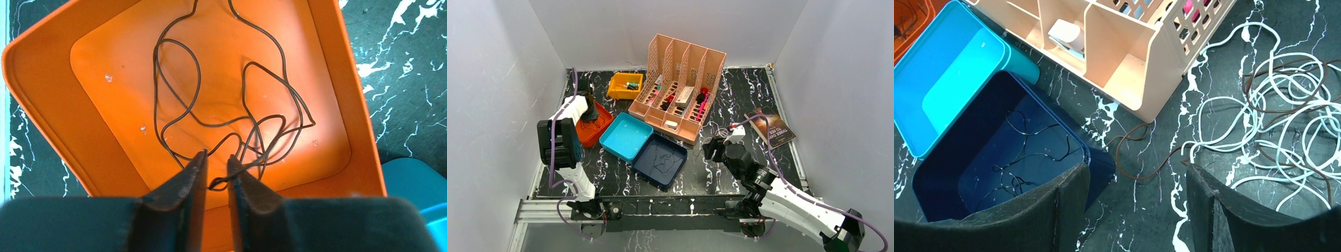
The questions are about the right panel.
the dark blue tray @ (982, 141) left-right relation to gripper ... left
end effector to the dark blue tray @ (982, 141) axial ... 0.148 m
